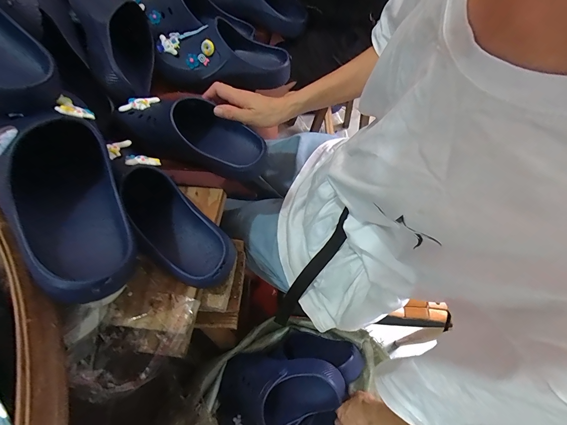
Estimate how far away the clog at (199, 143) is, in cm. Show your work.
Edge pixels: (115, 110), (267, 154)
Real span ≈ 24.8 cm
Apparent span = √((267 - 115)² + (154 - 110)²) = 158 px
Focal length ≈ 280 px
Depth = focal length · real span / apparent span = 280 · 24.8 / 158 = 43.9 cm
